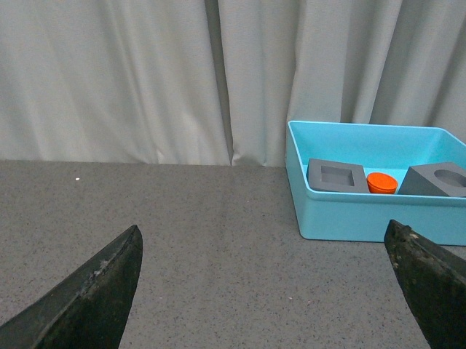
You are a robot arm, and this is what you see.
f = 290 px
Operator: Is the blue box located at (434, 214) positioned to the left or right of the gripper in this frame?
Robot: right
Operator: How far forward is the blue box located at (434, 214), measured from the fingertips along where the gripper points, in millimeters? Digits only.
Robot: 254
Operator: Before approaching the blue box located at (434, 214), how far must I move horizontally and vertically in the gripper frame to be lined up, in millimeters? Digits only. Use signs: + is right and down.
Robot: (280, 185)
